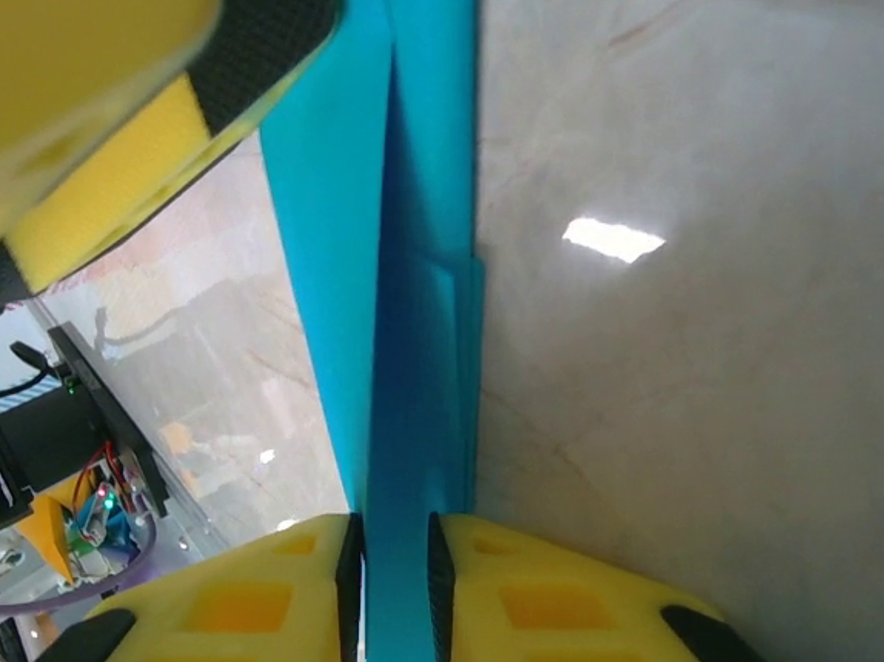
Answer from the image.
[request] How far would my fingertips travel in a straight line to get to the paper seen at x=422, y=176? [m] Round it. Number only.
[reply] 0.06
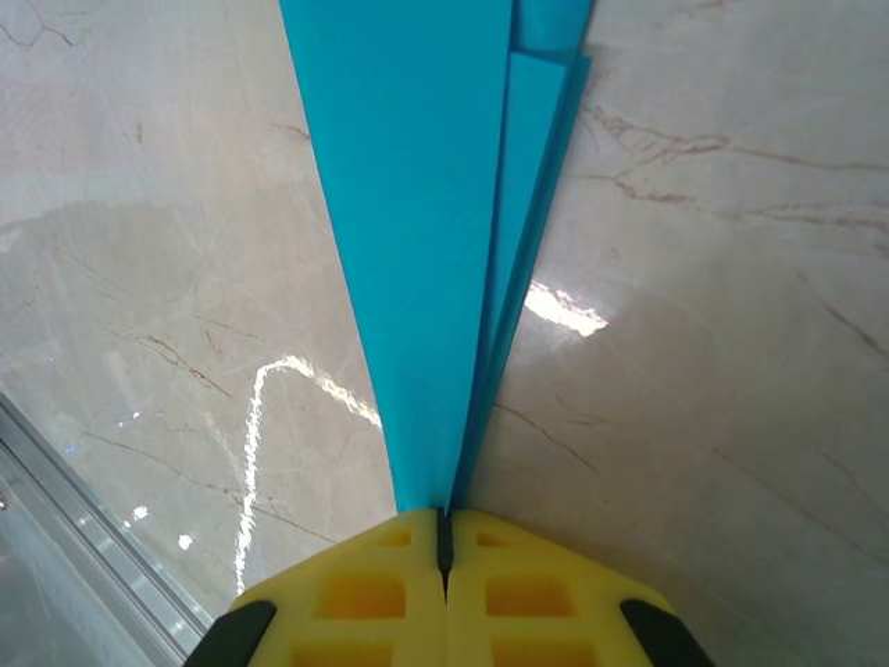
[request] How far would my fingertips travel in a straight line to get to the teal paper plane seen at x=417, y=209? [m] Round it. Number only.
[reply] 0.06
